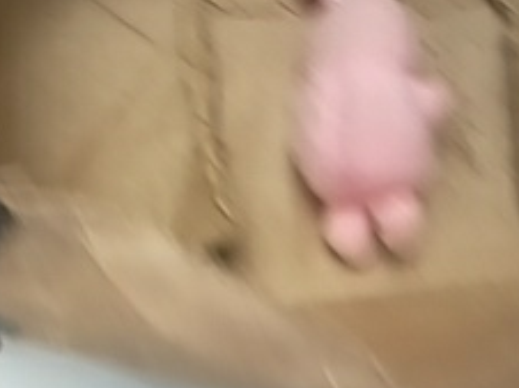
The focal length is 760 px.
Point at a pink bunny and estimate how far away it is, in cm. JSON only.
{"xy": [370, 111], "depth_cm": 23.4}
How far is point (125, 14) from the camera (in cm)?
24.8
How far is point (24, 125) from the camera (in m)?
0.24
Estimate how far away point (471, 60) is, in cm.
24.2
